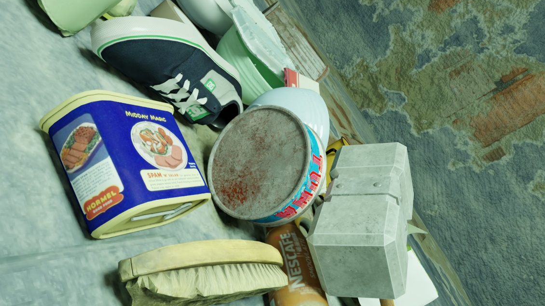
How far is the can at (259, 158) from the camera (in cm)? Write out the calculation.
Opposite edges: (268, 105), (268, 227)
Physical size ≈ 13.7 cm
Size in pixels = 227 - 105 = 122 px
Focal length ≈ 440 px
Depth = focal length * physical size / size in pixels = 440 * 13.7 / 122 = 49.4 cm
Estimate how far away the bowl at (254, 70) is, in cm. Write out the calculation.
Opposite edges: (232, 26), (266, 91)
Physical size ≈ 12.4 cm
Size in pixels = sqrt((266 - 232)^2 + (91 - 26)^2) = 73 px
Depth = focal length * physical size / size in pixels = 440 * 12.4 / 73 = 74.7 cm
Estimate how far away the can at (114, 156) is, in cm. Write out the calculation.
Opposite edges: (90, 90), (154, 227)
Physical size ≈ 12.0 cm
Size in pixels = sqrt((154 - 90)^2 + (227 - 90)^2) = 151 px
Depth = focal length * physical size / size in pixels = 440 * 12.0 / 151 = 35.0 cm
